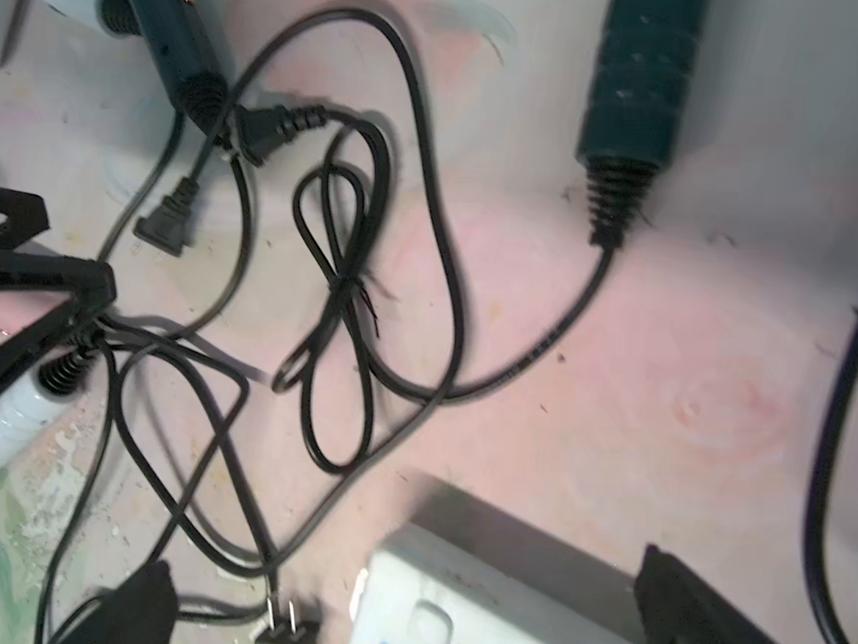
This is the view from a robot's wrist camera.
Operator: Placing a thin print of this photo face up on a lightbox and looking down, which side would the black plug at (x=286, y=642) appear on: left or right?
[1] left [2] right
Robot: [1]
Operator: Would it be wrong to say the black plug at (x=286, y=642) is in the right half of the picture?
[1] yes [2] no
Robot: [1]
